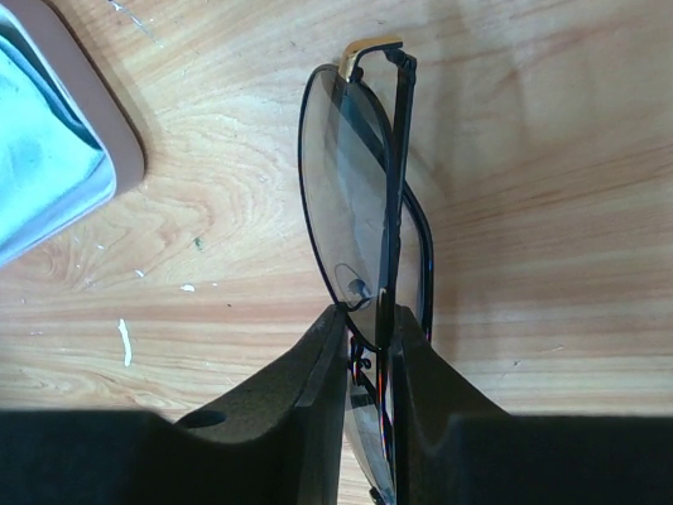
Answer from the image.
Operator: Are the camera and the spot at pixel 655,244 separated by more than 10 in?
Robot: No.
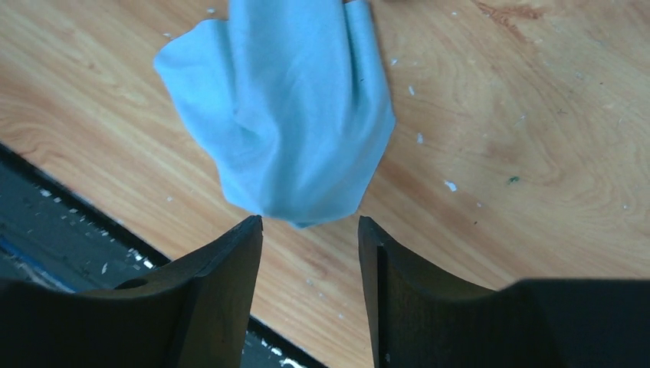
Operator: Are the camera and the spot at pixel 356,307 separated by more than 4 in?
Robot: Yes.
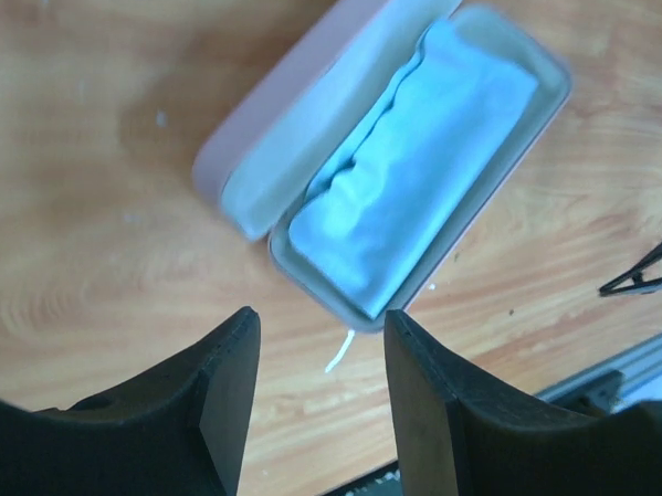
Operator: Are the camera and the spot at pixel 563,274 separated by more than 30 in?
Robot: No.
